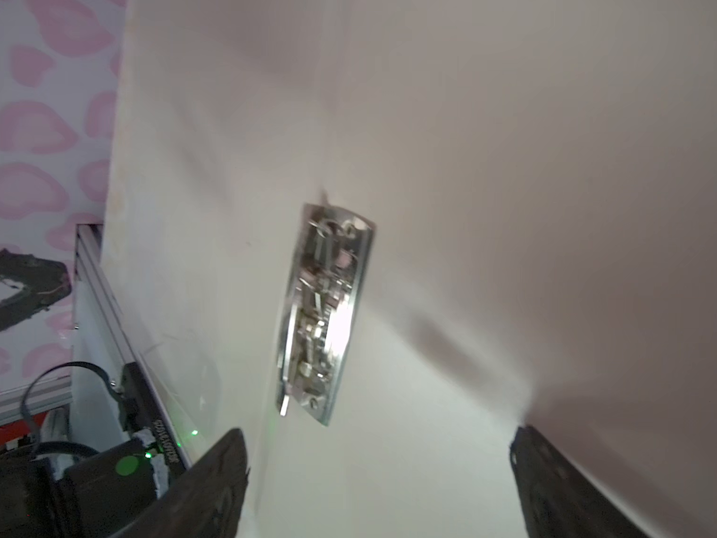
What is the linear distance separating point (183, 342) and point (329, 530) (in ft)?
0.591

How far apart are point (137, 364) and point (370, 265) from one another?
33.3 cm

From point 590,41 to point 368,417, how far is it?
6.07 inches

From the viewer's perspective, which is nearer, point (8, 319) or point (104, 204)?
point (8, 319)

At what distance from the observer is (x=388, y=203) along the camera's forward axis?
0.425ft

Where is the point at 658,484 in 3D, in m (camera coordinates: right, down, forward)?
(0.084, 0.056, 0.083)

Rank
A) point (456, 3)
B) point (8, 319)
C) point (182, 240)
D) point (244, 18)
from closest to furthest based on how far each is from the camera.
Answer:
point (456, 3), point (8, 319), point (244, 18), point (182, 240)

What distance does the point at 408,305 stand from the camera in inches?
5.13

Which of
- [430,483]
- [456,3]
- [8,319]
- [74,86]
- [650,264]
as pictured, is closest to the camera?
[650,264]

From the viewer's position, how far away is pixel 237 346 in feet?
0.722

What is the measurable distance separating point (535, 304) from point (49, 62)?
0.499 meters

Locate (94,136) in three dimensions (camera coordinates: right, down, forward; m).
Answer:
(-0.321, -0.153, 0.409)

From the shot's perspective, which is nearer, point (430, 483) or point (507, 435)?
point (507, 435)

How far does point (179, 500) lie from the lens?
0.070 metres

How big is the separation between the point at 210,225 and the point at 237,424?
0.133m

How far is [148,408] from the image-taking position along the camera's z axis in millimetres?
323

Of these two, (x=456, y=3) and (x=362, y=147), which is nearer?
(x=456, y=3)

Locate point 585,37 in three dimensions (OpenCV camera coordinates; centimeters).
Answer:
(6.3, -6.0, 8.2)

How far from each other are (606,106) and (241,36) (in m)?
0.187

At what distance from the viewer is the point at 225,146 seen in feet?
0.668

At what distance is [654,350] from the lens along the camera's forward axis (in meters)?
0.080

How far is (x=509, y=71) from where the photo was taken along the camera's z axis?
9.5 centimetres

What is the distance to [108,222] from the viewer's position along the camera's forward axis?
0.375 metres
